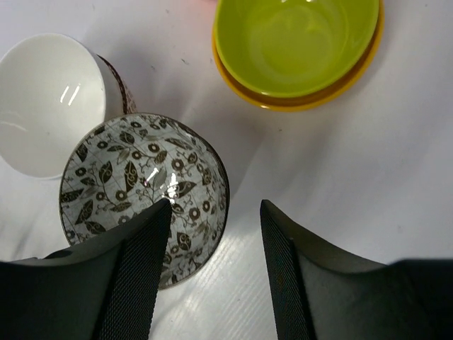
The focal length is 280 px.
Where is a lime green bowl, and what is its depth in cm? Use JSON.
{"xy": [297, 39], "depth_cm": 23.4}
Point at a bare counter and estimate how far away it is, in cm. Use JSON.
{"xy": [368, 212], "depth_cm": 23.2}
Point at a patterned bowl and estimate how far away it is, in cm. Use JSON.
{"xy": [141, 180], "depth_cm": 22.9}
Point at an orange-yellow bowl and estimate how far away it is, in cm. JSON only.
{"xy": [311, 99], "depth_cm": 19.9}
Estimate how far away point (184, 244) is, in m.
0.21
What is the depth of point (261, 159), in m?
0.26
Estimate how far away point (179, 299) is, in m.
0.28
